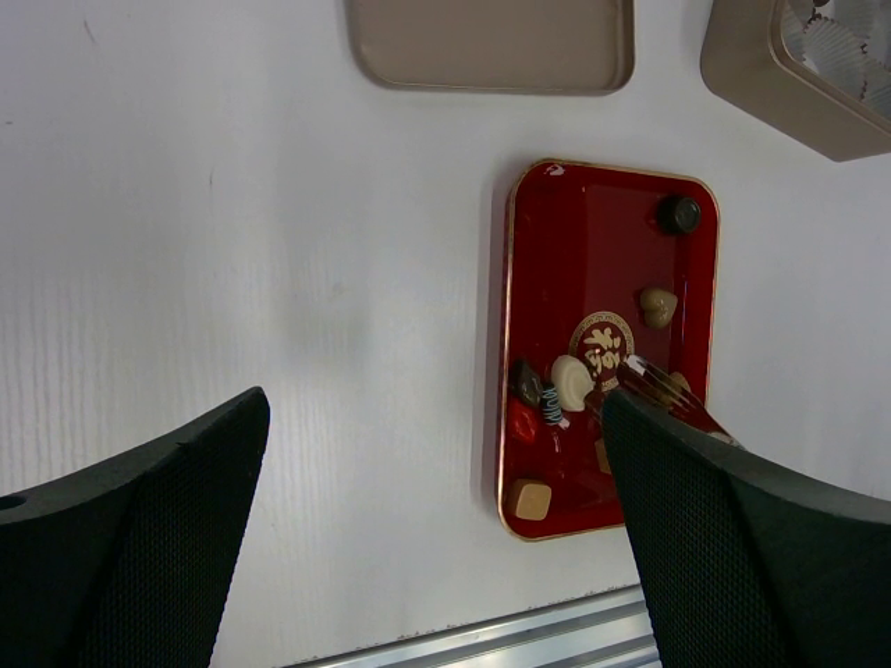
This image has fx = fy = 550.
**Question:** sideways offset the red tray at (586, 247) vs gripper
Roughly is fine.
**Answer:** right by 98 mm

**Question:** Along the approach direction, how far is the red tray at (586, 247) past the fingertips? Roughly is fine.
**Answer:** 195 mm

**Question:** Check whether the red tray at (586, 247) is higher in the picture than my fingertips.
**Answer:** yes

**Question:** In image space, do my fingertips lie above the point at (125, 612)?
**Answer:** yes

